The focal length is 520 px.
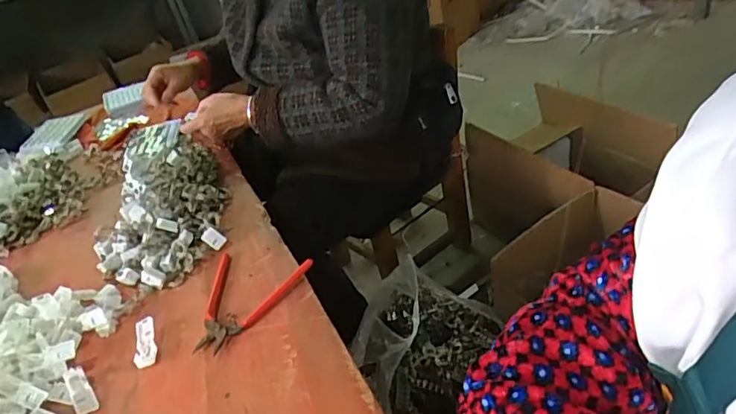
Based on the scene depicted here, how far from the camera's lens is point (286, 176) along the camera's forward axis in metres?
0.892

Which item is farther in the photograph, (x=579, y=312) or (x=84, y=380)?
(x=84, y=380)

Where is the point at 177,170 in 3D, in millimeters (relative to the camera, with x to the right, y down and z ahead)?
(-272, -53, 747)

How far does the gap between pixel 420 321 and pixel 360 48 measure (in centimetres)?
47.3

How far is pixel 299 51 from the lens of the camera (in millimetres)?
850

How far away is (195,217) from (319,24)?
35.3 centimetres

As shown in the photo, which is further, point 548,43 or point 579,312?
point 548,43

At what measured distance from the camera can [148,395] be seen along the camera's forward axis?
0.516 meters

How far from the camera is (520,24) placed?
240.2cm

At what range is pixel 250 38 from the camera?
85.7cm

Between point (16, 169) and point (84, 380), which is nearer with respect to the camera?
point (84, 380)

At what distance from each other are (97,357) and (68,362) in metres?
0.027

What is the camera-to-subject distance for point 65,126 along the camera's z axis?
1056 millimetres

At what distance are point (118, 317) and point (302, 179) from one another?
0.376 m

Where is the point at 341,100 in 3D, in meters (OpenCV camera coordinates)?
(-0.041, -0.164, 0.808)

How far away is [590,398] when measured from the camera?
0.310 metres

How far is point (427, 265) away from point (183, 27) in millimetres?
1598

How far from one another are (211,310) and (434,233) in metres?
0.949

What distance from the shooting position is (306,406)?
0.466m

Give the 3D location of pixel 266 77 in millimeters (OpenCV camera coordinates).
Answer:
(-173, -221, 889)

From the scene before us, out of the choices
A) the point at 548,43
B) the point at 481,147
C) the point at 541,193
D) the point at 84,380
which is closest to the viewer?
the point at 84,380

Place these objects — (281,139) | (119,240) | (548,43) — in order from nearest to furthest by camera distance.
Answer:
1. (119,240)
2. (281,139)
3. (548,43)

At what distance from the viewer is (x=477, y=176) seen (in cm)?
126.0
